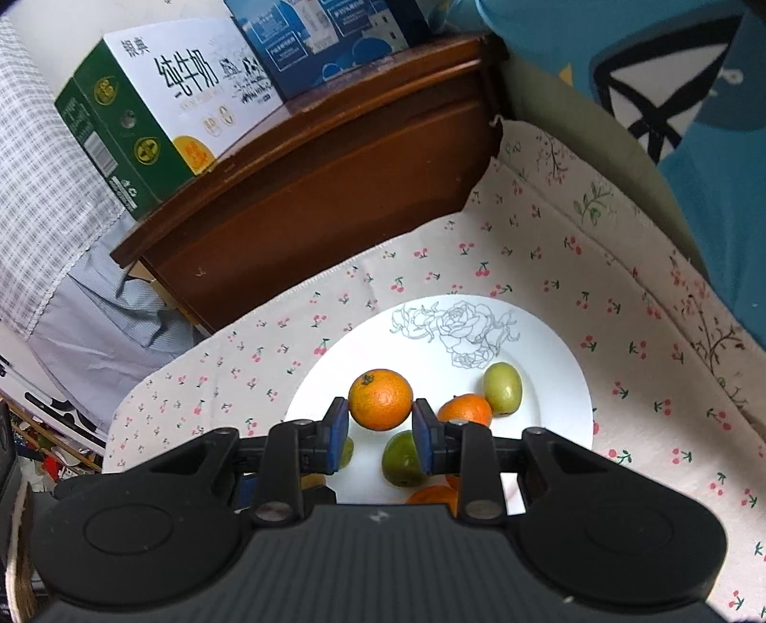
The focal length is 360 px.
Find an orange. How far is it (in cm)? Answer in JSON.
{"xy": [381, 394], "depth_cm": 14.2}
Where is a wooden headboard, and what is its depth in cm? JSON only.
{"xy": [384, 150], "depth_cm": 31.1}
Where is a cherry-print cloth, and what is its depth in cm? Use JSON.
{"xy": [546, 236], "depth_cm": 25.0}
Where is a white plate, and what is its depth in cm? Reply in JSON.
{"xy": [443, 342], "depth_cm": 25.3}
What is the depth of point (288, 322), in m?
0.35
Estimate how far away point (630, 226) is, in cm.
15.8
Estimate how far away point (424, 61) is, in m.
0.24
